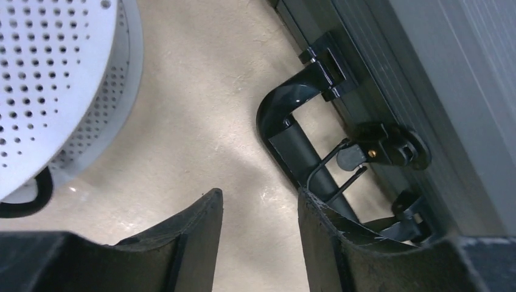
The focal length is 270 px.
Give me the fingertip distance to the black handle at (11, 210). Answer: roughly 11.3 cm
